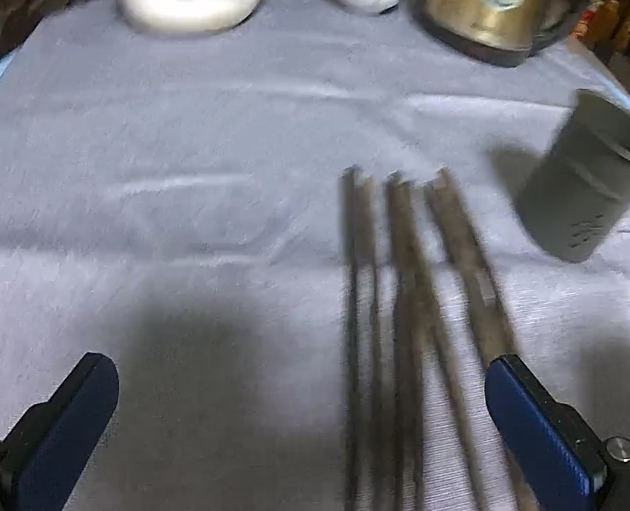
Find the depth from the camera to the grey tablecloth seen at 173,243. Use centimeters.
23.4 cm
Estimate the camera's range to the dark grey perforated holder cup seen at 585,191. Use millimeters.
224 mm
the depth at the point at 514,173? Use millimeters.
319 mm
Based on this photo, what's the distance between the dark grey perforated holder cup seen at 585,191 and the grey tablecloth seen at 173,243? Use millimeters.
247 mm
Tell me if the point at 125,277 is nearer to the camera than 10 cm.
Nope
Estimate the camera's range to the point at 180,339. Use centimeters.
20.1 cm
